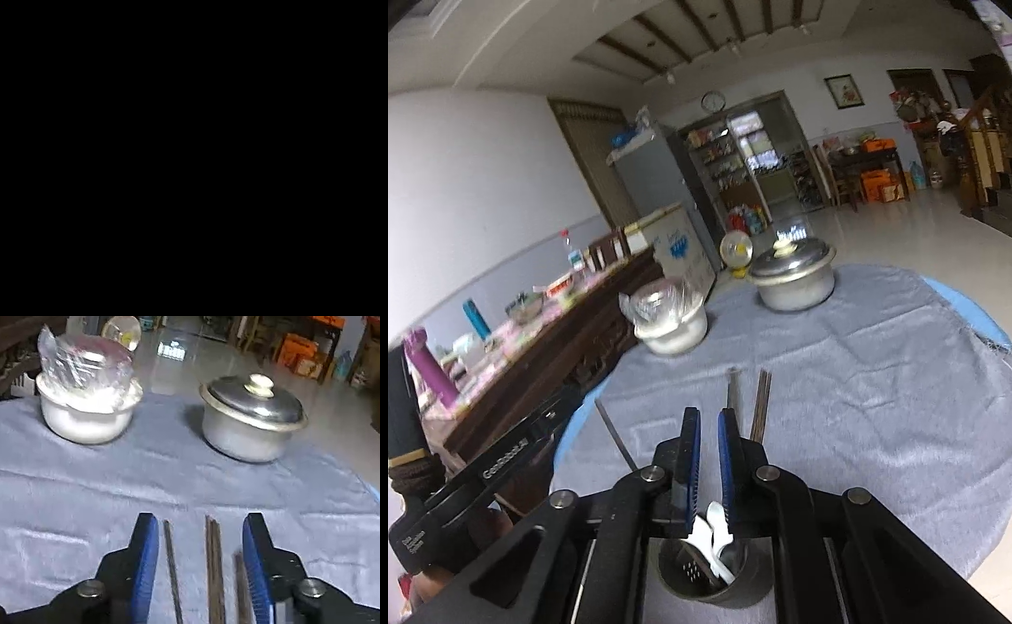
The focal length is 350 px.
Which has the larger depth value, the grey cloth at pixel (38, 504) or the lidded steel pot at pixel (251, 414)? the lidded steel pot
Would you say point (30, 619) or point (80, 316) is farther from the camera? point (80, 316)
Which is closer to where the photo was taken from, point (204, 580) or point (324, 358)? point (204, 580)
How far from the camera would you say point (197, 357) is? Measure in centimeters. 351.5 cm
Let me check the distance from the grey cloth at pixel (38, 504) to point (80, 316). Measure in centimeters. 228.5 cm
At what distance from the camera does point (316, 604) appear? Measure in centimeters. 7.3 cm
